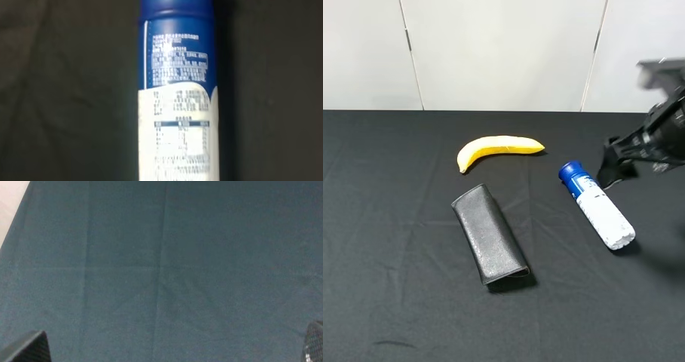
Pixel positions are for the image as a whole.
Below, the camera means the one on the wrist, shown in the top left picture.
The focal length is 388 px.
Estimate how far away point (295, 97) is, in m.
0.262
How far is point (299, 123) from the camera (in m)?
0.263
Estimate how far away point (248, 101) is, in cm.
26.5
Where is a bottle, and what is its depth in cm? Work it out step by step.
Pixel: (179, 151)
Edges: (138, 125), (218, 124)
Size in the image = sqrt((218 - 138)^2 + (125 - 124)^2) = 80 px
Physical size ≈ 4.8 cm
Depth = focal length * physical size / size in the image = 388 * 4.8 / 80 = 23.3 cm
